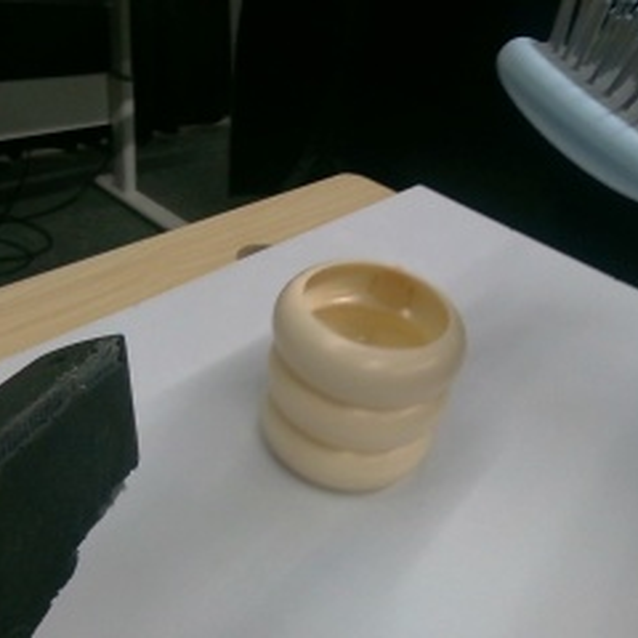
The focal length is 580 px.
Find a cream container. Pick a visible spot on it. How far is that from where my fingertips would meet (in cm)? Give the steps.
Where the fingertips would meet: pixel (413, 357), depth ≈ 11.4 cm
Cream container: pixel (394, 373), depth ≈ 27.0 cm
Forward = object depth - fingertip depth = 27.0 - 11.4 = 15.6 cm
Right of the fingertips ≈ 0.5 cm
Down from the fingertips ≈ 1.8 cm
Straight-line distance = sqrt(forward^2 + right^2 + down^2) = sqrt(15.6^2 + 0.5^2 + 1.8^2) = 15.7 cm
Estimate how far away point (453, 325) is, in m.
0.296
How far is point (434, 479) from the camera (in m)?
0.342
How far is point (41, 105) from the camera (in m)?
1.525
